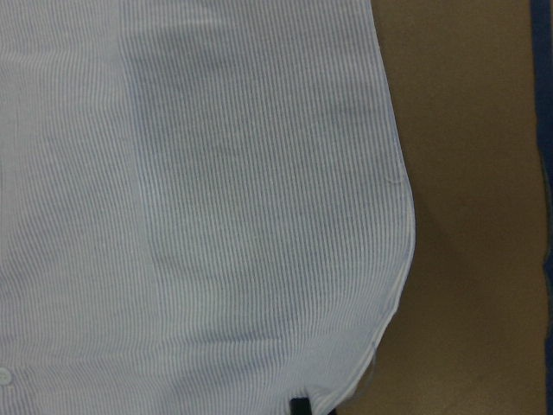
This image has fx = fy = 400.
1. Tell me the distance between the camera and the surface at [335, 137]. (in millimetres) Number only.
223
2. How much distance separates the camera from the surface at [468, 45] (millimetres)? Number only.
215
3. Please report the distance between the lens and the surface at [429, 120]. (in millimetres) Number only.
219
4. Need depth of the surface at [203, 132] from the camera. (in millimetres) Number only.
233
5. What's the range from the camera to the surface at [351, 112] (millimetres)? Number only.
222
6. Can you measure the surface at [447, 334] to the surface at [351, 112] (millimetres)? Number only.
133
